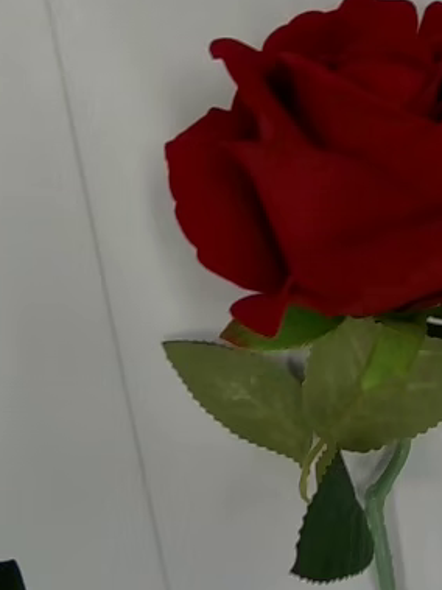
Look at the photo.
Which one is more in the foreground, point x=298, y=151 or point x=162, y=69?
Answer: point x=298, y=151
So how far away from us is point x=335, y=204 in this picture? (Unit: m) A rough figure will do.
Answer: 0.11
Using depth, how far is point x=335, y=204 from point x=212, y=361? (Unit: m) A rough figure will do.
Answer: 0.09
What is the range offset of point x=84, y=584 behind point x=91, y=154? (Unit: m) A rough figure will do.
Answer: 0.06
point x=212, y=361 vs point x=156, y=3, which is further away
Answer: point x=212, y=361
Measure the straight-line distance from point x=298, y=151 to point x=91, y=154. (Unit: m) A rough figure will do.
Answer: 0.09
